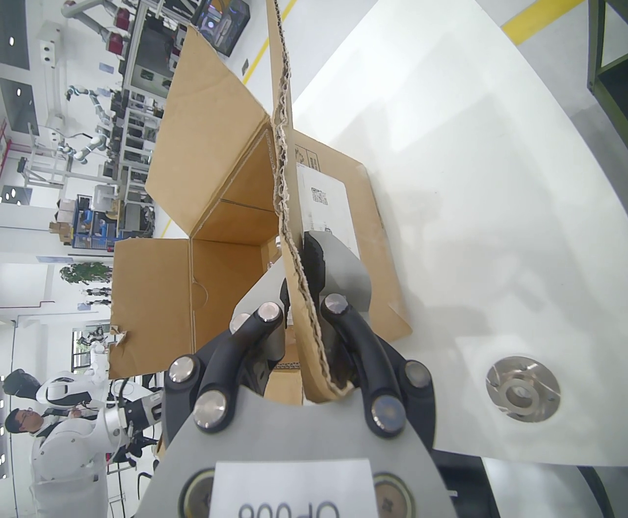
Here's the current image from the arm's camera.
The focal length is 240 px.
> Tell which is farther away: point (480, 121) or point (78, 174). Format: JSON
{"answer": "point (78, 174)"}
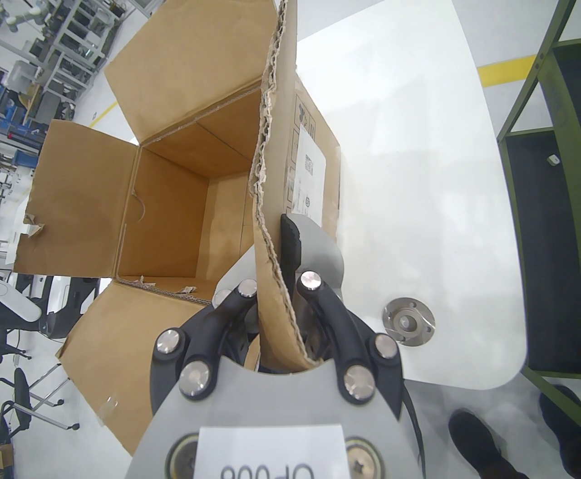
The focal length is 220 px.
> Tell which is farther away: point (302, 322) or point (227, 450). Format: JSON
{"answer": "point (302, 322)"}
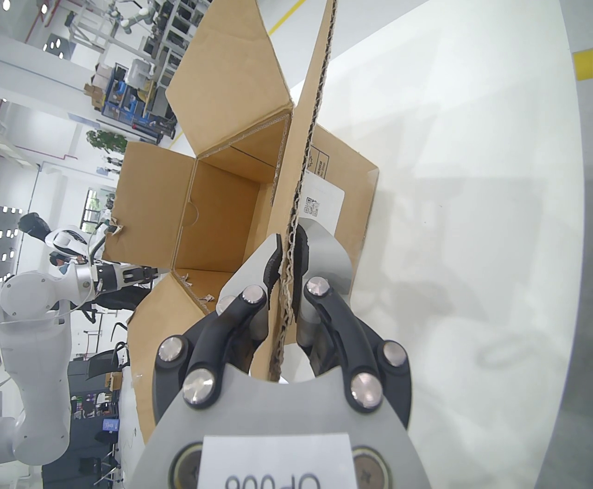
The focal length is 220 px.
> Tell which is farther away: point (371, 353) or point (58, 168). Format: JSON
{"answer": "point (58, 168)"}
